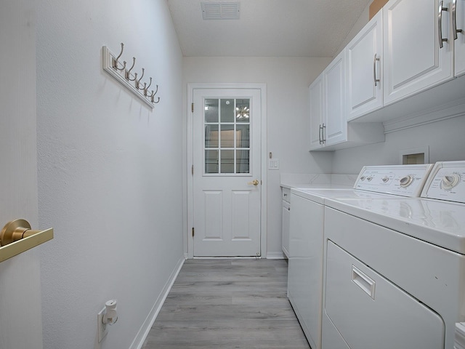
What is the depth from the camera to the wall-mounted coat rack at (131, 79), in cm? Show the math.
Edges: (103, 45), (154, 106)
True span across the view ≈ 40.9 cm
Span in pixels = √((154 - 103)² + (106 - 45)²) = 80 px
Focal length ≈ 220 px
Depth = focal length · true span / span in pixels = 220 · 40.9 / 80 = 112.5 cm
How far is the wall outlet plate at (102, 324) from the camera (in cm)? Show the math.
Edges: (104, 306), (98, 343)
True span across the view ≈ 15.3 cm
Span in pixels = √((104 - 98)² + (343 - 306)²) = 37 px
Depth = focal length · true span / span in pixels = 220 · 15.3 / 37 = 91.0 cm
